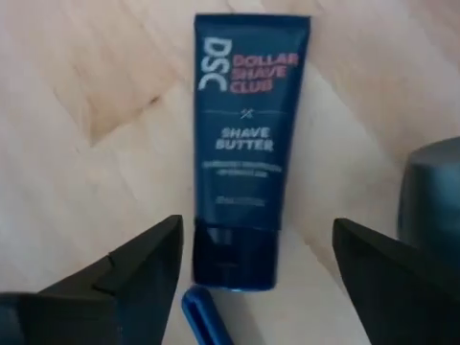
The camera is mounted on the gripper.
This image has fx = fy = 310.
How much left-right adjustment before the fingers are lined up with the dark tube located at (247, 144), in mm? left: 4
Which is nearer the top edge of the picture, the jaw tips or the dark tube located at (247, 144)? the dark tube located at (247, 144)
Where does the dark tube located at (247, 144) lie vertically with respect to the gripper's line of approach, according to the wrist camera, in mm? up: 28
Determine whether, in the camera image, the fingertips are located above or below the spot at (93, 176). below
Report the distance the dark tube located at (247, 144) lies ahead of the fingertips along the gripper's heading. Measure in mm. 11
